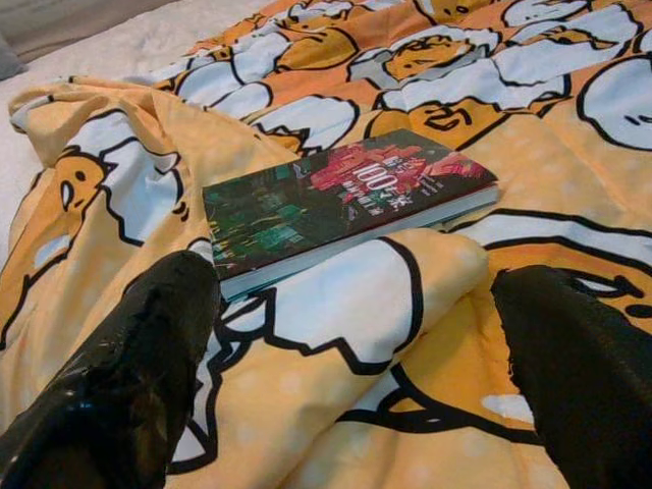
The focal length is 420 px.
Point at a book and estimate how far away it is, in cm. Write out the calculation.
Position in the image: (340, 199)
Edges: (213, 245), (468, 160)
Size in pixels = √((468 − 213)² + (245 − 160)²) = 269 px
Actual size ≈ 19.6 cm
Distance from the camera = focal length × actual size ÷ size in pixels = 420 × 19.6 ÷ 269 = 30.6 cm
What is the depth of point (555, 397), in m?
0.079
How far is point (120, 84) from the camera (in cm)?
52.3
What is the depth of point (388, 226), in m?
0.271
